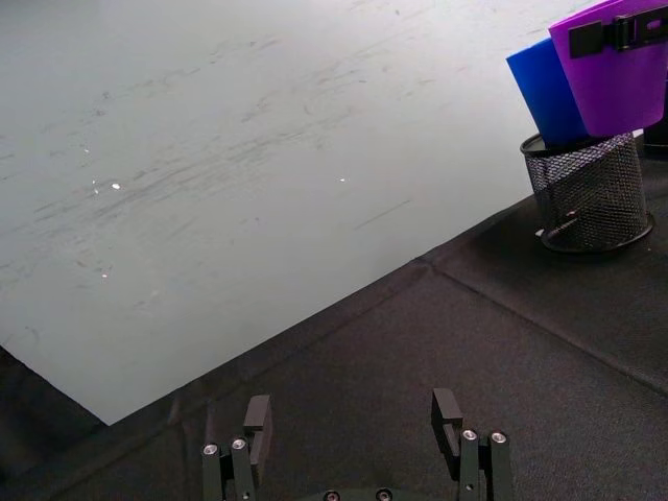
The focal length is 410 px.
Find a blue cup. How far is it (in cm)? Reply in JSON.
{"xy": [543, 88], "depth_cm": 32.0}
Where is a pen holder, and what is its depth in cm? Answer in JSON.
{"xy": [585, 192], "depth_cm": 32.9}
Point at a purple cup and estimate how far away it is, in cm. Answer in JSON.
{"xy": [616, 78], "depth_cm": 28.2}
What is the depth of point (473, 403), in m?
0.273
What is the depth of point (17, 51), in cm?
51.9
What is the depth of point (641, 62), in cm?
27.2
